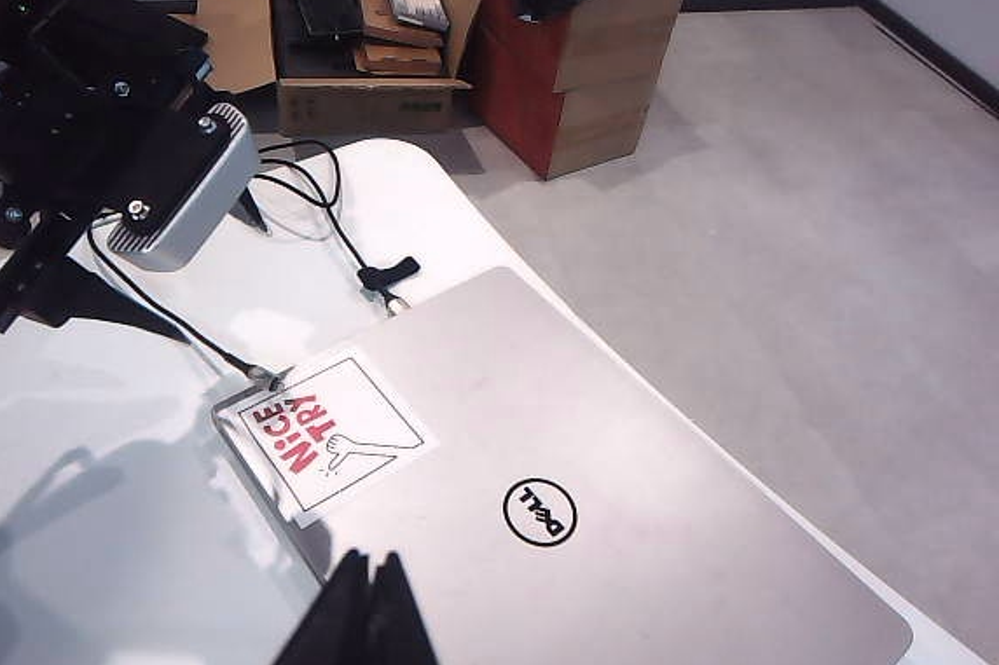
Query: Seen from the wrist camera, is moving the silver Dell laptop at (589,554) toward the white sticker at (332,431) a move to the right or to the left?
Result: Left.
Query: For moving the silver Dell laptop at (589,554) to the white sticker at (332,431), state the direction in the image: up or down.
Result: Up.
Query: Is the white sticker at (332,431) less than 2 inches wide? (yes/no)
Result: No.
